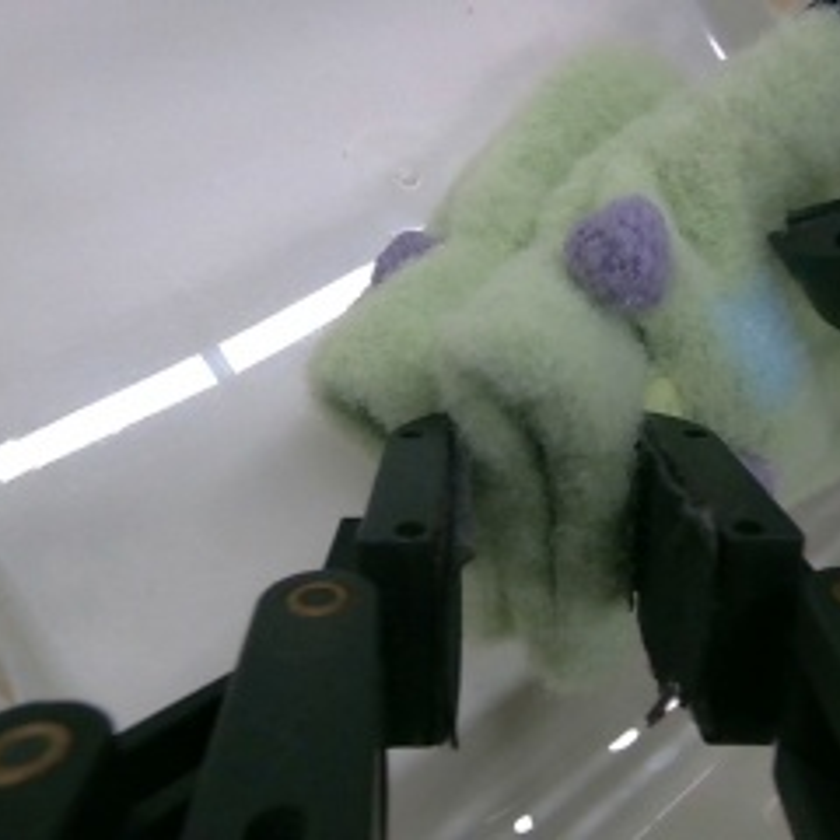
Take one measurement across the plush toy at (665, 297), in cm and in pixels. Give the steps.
Actual size ≈ 7.3 cm
Opposite edges: (517, 120), (823, 485)
Size in the image = √((823 − 517)² + (485 − 120)²) = 476 px
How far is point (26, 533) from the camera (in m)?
0.123
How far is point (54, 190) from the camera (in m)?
0.133
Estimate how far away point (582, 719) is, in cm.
14.7
